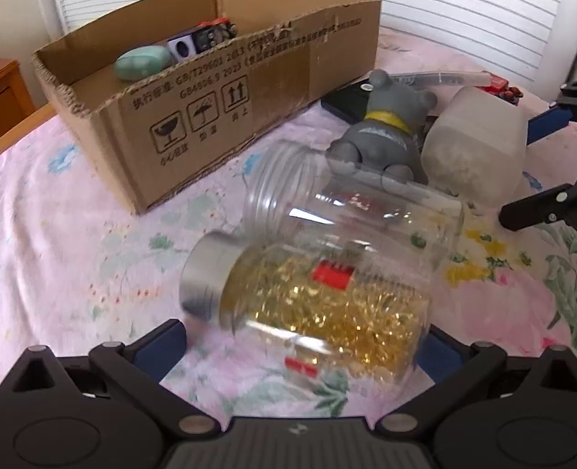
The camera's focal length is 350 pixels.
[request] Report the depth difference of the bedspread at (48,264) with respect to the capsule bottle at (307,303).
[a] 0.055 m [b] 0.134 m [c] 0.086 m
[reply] a
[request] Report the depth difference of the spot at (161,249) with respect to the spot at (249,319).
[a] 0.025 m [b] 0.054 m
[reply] b
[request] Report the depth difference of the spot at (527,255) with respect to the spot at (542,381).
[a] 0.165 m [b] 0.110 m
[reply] b
